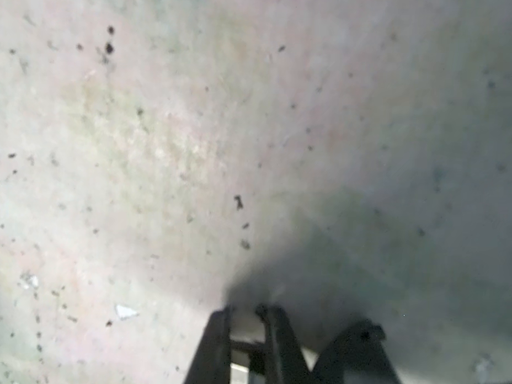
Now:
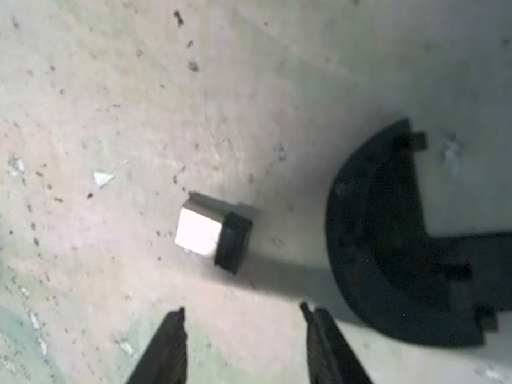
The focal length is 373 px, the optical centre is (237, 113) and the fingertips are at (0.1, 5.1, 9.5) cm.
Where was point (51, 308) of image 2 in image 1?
out of view
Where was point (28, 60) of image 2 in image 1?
[63, 195]
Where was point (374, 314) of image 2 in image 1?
out of view
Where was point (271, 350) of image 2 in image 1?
out of view
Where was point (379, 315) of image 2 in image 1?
out of view
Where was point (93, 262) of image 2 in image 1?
[100, 377]
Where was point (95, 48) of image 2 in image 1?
[141, 203]
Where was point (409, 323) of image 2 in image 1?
out of view
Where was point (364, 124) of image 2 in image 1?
[405, 327]
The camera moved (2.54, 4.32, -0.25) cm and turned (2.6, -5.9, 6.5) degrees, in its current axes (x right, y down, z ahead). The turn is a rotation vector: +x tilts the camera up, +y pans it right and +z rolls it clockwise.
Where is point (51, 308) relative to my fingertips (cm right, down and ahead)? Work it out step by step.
In image 1: out of view, so can't triangulate
Depth by eye ≈ 13.6 cm
Right of the camera ≈ -6.8 cm
Down from the camera ≈ 6.6 cm
Offset = (right, down, depth) − fingertips = (-6.8, 6.6, 13.6) − (0.1, 5.1, 9.5) = (-6.9, 1.5, 4.1) cm
Between the fingers? no
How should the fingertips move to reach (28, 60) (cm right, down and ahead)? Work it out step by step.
In image 1: (63, 195)
Lens distortion: small
Without the rotation = (63, 195) rotated by (-2.6, 5.9, -6.5) degrees = (117, 226)
Parallax in y = 226 − 60 = 166 px
Pixels from centre = 226 − 113 = 113 px
Depth = (focal length × move down − pixels from centre × move ahead) ÷ parallax = (373 × 4.32 − 113 × (-0.25)) ÷ 166 = (1611.36 − (-28.25)) ÷ 166 = 1639.61 ÷ 166 = 9.9 cm
Right of the camera = (x − centre x) × depth ÷ focal length = (28 − 237) × 9.9 ÷ 373 = -5.5 cm
Down from the camera = (y − centre y) × depth ÷ focal length = (60 − 113) × 9.9 ÷ 373 = -1.4 cm
Offset = (right, down, depth) − fingertips = (-5.5, -1.4, 9.9) − (0.1, 5.1, 9.5) = (-5.6, -6.5, 0.4) cm
Between the fingers? no
